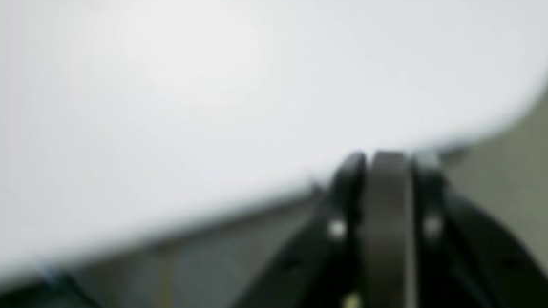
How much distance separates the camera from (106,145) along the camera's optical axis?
0.261m

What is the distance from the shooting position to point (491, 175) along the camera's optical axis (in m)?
0.933

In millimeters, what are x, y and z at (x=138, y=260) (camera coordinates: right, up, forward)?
(-215, -180, 932)

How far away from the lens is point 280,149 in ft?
0.813

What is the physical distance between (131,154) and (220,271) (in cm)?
70.3

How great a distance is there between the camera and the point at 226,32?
10.07 inches

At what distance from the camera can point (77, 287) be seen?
0.905 meters

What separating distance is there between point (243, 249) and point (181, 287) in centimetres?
11.9

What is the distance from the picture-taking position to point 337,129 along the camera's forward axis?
0.798 ft

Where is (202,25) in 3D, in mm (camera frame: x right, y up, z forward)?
(-29, 57, 258)

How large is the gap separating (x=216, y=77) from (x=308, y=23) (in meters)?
0.049

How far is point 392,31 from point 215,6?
80mm

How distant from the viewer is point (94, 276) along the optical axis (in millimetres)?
928

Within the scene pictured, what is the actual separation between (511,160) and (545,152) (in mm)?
76

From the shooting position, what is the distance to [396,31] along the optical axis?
0.793 ft

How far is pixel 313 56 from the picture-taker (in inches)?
9.76

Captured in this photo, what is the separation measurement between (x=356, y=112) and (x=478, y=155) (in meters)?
0.776

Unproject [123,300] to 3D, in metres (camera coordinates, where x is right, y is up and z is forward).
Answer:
(-0.240, -0.246, 0.927)
